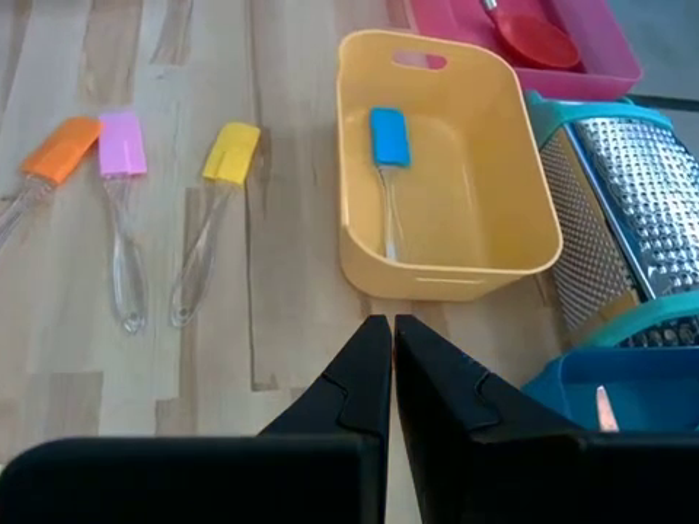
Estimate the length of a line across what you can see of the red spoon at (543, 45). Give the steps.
True size ≈ 9.7 cm
Edge pixels: (494, 24), (578, 61)
Size in the image = sqrt((578 - 494)^2 + (61 - 24)^2) = 92 px
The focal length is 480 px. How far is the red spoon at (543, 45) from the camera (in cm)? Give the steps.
Distance from the camera = focal length * true size / size in the image = 480 * 9.7 / 92 = 50.6 cm
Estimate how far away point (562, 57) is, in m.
0.499
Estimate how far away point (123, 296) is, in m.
0.311
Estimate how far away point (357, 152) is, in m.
0.404
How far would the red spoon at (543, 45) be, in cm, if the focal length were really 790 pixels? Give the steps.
Distance from the camera = focal length * true size / size in the image = 790 * 9.7 / 92 = 83.3 cm
